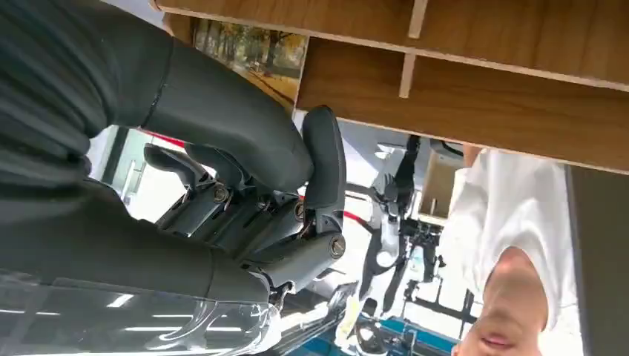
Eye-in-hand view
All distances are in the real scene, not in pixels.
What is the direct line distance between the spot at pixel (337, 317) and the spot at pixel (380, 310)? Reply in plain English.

Between the spot at pixel (337, 317) and the spot at pixel (380, 310), the distance is 3.68 m.

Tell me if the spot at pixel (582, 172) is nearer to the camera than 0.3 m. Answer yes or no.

Yes.

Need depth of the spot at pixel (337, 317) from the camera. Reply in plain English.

From the lens, the spot at pixel (337, 317) is about 5.18 m away.

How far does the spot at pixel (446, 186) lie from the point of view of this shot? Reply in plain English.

The depth at the spot at pixel (446, 186) is 2.46 m.

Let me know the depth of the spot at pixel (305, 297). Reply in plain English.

The camera is separated from the spot at pixel (305, 297) by 7.26 m.

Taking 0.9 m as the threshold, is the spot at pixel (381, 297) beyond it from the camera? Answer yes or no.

Yes.

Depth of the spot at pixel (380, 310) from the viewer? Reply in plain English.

In camera coordinates, the spot at pixel (380, 310) has a depth of 1.81 m.

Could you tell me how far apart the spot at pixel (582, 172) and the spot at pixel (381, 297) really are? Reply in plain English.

The spot at pixel (582, 172) and the spot at pixel (381, 297) are 1.78 m apart.

